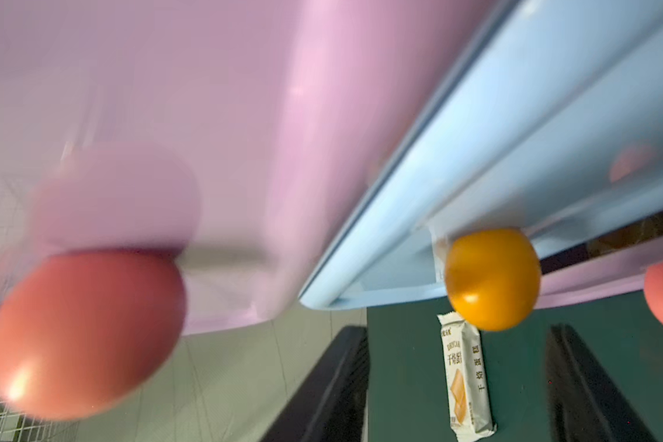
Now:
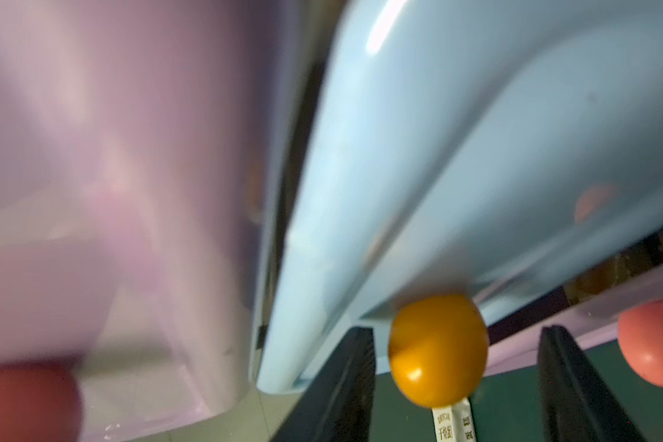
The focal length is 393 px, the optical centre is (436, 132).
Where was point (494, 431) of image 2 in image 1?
[501, 360]
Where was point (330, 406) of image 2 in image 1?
on the gripper
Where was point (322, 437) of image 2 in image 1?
on the gripper
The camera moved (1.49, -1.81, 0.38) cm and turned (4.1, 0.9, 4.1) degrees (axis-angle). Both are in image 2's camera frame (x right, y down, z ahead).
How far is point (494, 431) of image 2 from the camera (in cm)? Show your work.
Same point in image 1: (501, 360)
Lens distortion: small, but non-square pixels can throw off triangulation
Estimated depth ≈ 25.6 cm
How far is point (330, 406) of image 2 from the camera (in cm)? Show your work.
Same point in image 1: it moves with the camera, so can't triangulate
Estimated depth ≈ 7.6 cm
